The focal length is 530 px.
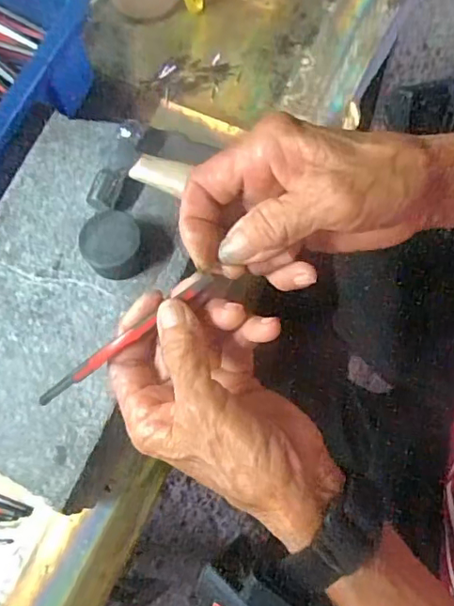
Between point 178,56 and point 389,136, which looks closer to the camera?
point 389,136

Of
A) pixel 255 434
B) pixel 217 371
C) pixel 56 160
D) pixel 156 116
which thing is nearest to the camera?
pixel 255 434

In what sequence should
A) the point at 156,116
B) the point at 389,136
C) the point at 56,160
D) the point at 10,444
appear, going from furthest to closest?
the point at 156,116
the point at 56,160
the point at 10,444
the point at 389,136

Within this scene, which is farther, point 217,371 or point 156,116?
point 156,116

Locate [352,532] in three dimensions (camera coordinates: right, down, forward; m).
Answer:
(0.053, 0.098, 0.212)

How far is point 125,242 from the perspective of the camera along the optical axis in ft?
1.074

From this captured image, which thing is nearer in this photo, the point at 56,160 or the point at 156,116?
the point at 56,160

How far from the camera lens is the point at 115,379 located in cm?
25.3

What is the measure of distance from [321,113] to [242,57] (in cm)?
7.9

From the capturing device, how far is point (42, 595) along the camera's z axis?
33.3 centimetres

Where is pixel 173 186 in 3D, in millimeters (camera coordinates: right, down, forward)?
(-33, -71, 350)

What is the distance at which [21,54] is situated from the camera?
17.02 inches

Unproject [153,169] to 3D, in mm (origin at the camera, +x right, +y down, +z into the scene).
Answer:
(-45, -82, 352)

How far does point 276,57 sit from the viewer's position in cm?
45.8

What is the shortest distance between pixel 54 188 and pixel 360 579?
30.0cm

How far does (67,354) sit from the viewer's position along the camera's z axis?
0.326 metres

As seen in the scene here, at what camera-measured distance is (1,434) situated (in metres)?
0.312

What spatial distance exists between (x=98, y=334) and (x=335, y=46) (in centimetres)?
31.7

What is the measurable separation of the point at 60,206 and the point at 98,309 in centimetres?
7.7

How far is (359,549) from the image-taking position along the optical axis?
210mm

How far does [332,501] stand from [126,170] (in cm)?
24.0

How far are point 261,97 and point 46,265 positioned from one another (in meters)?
0.224

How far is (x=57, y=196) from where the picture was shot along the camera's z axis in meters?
0.364
